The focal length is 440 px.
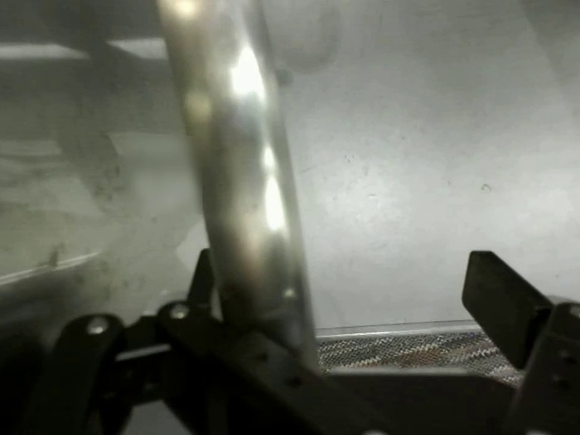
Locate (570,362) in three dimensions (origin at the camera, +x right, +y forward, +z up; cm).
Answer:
(5.7, 9.4, -2.9)

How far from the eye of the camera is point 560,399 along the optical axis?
3.26 inches

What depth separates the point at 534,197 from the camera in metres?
0.876

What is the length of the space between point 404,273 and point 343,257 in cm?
12.8

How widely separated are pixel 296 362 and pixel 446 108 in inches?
32.86

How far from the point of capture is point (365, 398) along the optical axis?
90 millimetres

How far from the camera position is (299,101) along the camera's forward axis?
842mm

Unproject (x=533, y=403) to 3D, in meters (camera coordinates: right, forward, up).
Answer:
(0.042, 0.080, -0.032)

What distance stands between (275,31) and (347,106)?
0.628 ft

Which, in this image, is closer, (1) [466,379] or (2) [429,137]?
(1) [466,379]

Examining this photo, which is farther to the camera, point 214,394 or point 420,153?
point 420,153

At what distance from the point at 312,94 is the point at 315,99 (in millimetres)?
11

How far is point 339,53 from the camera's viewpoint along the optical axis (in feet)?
2.700

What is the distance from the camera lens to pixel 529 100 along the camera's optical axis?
2.735 feet

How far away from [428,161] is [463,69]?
0.173m

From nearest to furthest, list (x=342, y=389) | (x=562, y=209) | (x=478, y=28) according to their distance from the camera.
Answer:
(x=342, y=389)
(x=478, y=28)
(x=562, y=209)

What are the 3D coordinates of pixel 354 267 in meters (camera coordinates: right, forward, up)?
(0.129, 0.908, -0.102)

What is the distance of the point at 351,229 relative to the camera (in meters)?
0.891

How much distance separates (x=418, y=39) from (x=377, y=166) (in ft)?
0.776

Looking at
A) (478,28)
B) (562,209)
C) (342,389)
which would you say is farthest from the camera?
(562,209)

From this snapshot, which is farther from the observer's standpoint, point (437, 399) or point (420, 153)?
point (420, 153)

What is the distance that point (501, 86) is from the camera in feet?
2.721

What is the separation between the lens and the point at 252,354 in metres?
0.093
